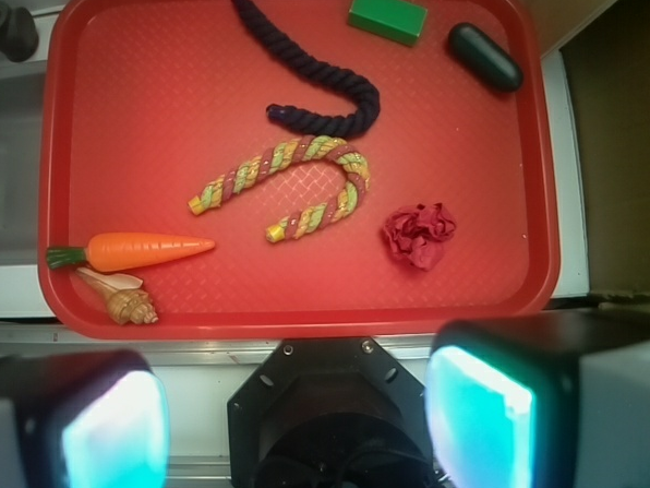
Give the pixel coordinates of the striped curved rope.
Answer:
[287, 154]

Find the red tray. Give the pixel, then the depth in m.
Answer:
[62,143], 0.285 m

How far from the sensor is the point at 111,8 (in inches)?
11.92

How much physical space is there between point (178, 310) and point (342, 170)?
18.2 cm

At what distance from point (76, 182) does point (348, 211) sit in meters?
0.235

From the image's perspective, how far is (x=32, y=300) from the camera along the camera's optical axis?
289 mm

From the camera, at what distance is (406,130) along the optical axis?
31.9 cm

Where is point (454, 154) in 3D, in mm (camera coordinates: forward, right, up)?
(322, 114, 79)

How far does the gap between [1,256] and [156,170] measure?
0.167m

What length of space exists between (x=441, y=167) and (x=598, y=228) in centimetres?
15.5

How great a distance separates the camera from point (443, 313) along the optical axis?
0.980ft

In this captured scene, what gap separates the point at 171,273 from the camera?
291 millimetres

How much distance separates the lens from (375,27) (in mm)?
315

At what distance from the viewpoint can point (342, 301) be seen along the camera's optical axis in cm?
30.2

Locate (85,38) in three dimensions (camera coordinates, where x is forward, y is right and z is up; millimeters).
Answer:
(299, -218, 189)

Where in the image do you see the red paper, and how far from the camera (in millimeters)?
(418, 237), 303 millimeters

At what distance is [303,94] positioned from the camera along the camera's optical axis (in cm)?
31.3
